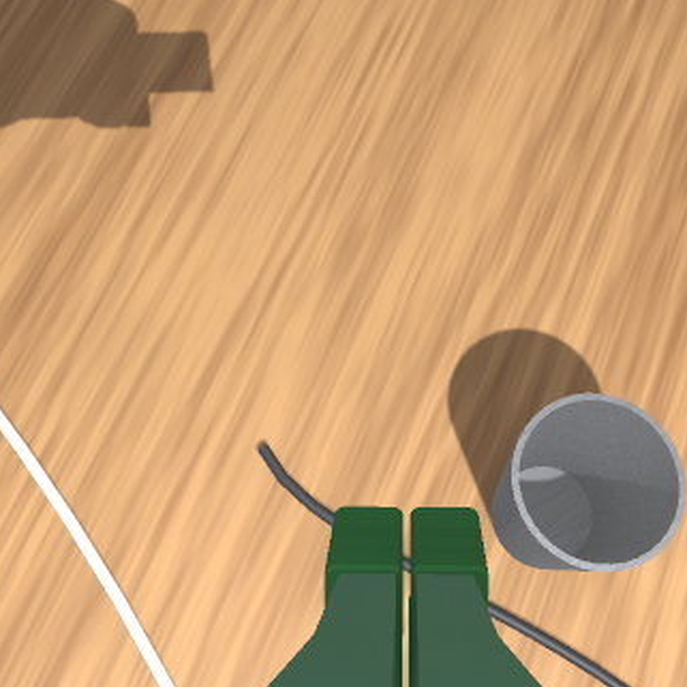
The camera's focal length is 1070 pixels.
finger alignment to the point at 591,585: Right: 9 cm, then down: 16 cm.
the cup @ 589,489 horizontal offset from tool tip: Right: 9 cm.
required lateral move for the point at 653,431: Right.
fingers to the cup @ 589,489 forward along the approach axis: 35 cm.
